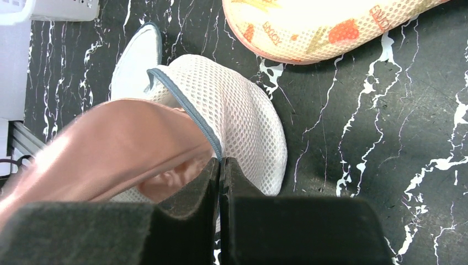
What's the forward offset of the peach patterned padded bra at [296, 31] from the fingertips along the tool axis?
9.7 cm
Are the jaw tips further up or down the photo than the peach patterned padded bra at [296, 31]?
down
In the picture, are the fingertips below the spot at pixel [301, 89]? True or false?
true
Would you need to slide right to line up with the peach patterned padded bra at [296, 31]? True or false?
true
